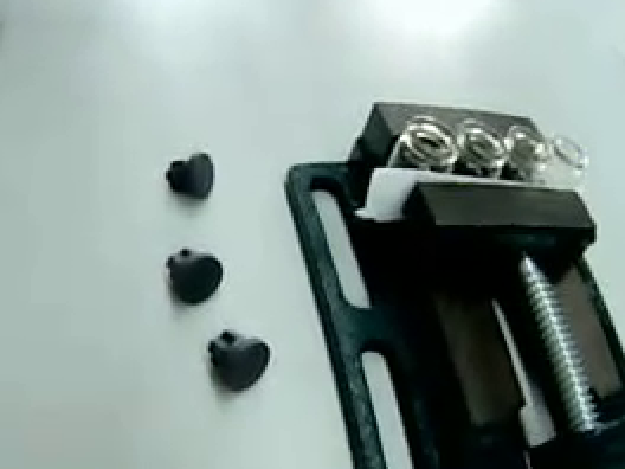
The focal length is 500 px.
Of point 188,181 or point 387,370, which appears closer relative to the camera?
point 387,370

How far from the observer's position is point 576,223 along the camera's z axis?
0.174 metres

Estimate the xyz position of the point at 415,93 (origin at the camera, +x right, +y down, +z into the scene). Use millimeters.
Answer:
(60, -80, 274)

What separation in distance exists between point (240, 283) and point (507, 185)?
10.4 centimetres

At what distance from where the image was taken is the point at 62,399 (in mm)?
139

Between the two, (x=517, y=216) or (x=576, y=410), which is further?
(x=517, y=216)

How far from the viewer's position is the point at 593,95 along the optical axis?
1.144ft

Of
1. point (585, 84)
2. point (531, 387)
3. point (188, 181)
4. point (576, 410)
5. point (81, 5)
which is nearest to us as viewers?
point (576, 410)

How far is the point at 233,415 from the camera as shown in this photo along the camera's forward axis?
0.148 metres

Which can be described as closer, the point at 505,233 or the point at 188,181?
the point at 505,233

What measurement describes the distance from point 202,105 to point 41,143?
77mm

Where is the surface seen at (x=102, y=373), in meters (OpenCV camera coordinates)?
(-0.067, 0.044, 0.147)

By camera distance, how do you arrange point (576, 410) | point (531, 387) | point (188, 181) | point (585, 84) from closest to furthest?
point (576, 410) → point (531, 387) → point (188, 181) → point (585, 84)

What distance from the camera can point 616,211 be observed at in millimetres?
263

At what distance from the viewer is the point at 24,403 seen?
135 mm

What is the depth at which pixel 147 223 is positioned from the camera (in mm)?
185

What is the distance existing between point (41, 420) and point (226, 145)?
0.450 feet

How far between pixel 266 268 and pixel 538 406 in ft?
0.352

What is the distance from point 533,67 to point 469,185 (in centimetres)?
23.9

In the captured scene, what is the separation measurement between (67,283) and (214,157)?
0.271ft

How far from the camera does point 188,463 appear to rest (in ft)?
0.447

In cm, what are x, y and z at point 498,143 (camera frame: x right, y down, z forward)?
(6.9, -3.6, 17.6)

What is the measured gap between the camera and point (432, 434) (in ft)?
0.493
